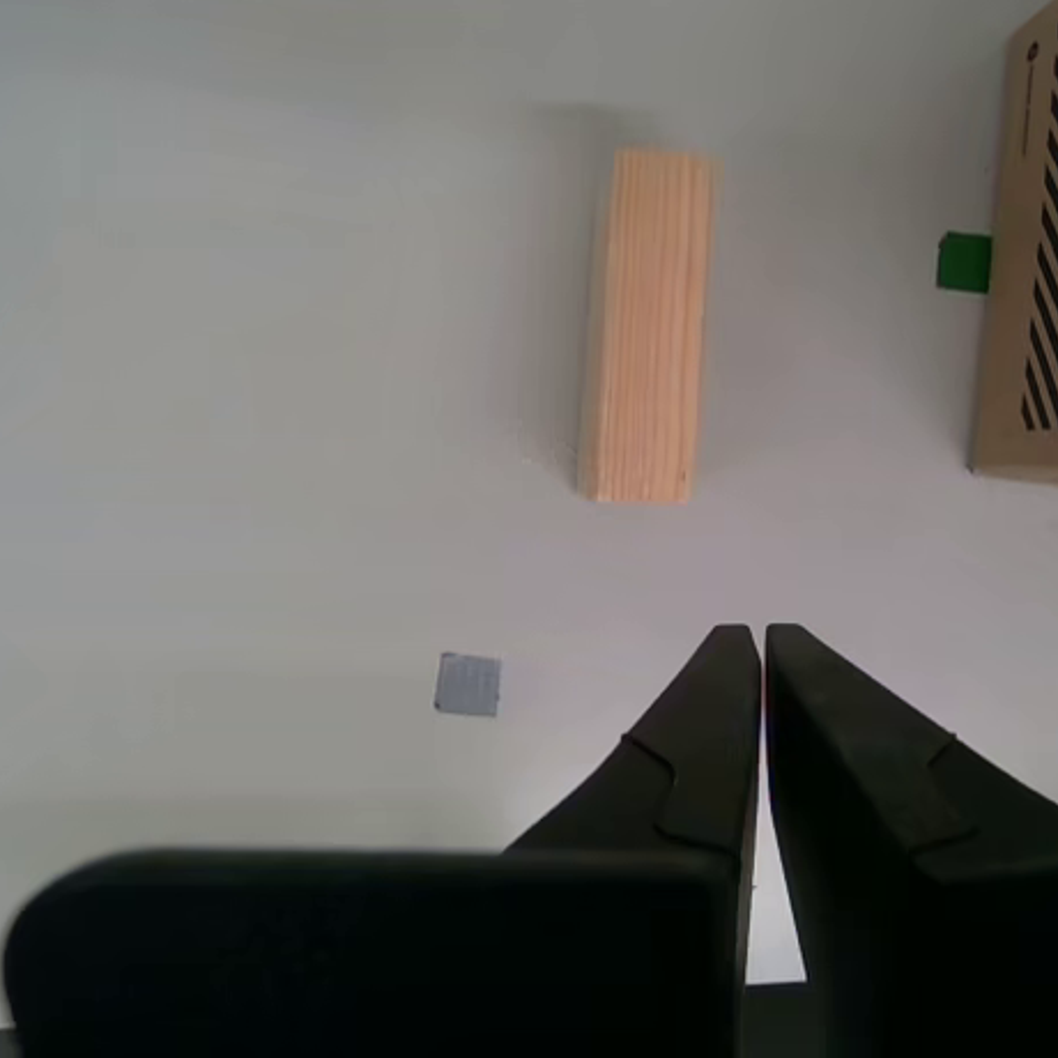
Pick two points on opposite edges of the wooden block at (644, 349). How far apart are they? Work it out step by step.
True size ≈ 11.1 cm
Opposite edges: (635, 500), (658, 153)
Size in pixels = sqrt((658 - 635)^2 + (500 - 153)^2) = 348 px
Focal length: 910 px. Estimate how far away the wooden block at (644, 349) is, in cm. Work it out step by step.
Distance from the camera = focal length * true size / size in pixels = 910 * 11.1 / 348 = 29.0 cm
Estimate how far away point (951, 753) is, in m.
0.07
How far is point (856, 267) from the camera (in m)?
0.38
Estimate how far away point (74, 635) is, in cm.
33.3
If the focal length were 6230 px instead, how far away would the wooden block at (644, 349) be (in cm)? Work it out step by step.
Distance from the camera = focal length * true size / size in pixels = 6230 * 11.1 / 348 = 198.7 cm
